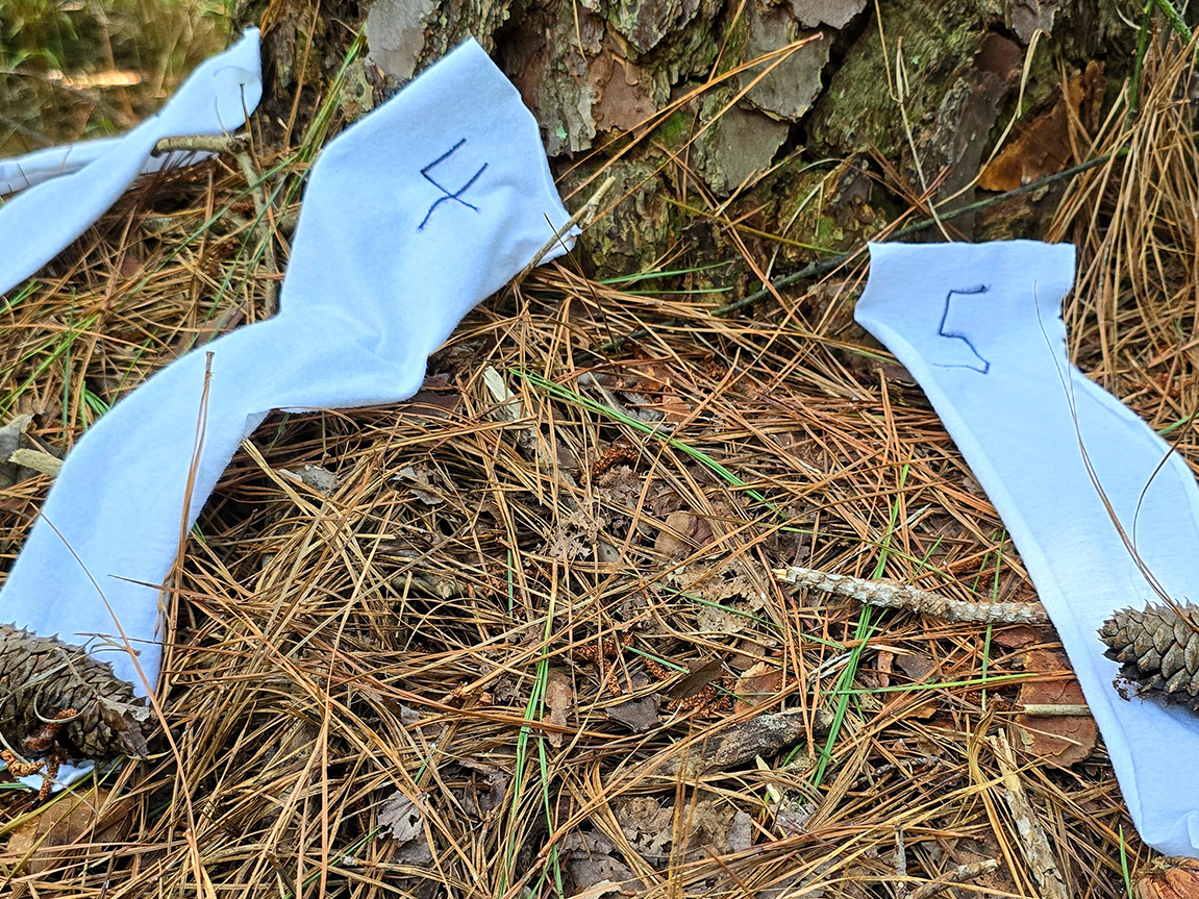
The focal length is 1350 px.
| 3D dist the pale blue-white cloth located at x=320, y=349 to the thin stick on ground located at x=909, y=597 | 24.1 cm. |
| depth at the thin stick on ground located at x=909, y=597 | 47.0 cm. |
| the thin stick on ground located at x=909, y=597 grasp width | 0.8 cm. |
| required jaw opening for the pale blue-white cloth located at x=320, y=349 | 6.6 cm. |
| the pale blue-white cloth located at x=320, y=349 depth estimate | 51.8 cm. |
